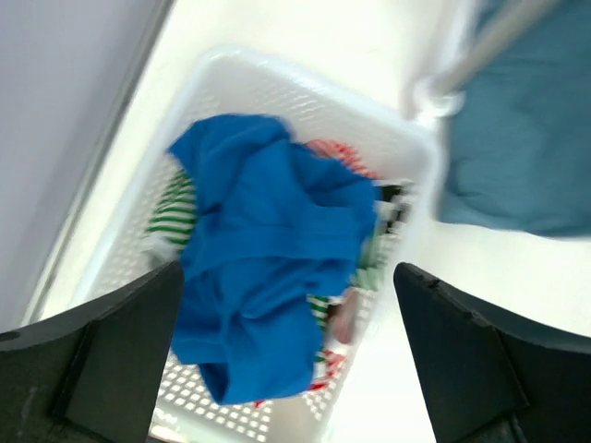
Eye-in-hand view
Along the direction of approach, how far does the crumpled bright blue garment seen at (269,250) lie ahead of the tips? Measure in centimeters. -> around 8.5 centimeters
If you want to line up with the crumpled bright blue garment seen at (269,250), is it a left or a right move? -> left
